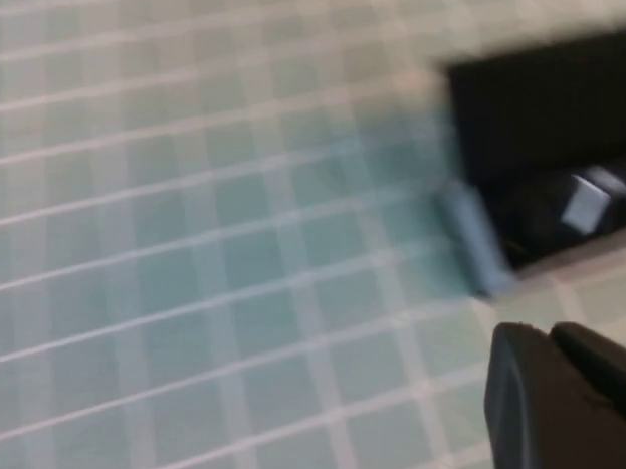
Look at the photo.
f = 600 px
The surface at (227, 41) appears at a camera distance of forty-two centimetres.
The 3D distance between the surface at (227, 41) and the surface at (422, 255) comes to twenty centimetres.
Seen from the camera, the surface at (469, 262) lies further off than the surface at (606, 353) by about twenty-five centimetres.
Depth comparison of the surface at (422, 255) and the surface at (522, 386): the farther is the surface at (422, 255).
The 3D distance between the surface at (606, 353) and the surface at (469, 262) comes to twenty-six centimetres.
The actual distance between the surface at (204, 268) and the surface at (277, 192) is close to six centimetres.
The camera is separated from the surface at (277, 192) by thirty-seven centimetres.
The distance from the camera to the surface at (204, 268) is thirty-five centimetres.
